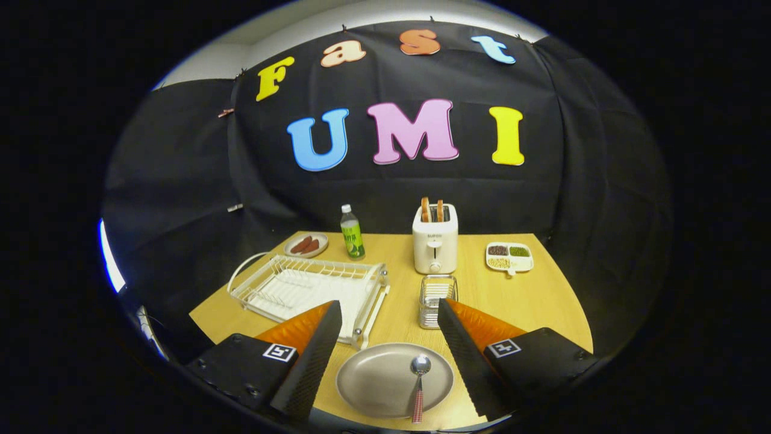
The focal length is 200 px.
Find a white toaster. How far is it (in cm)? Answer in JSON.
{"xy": [435, 234], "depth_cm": 48.2}
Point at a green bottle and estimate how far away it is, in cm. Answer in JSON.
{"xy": [349, 223], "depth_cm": 60.7}
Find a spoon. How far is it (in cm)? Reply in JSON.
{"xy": [421, 363], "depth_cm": 26.3}
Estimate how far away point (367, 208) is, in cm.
85.8
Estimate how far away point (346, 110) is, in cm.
66.2
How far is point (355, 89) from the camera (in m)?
0.613
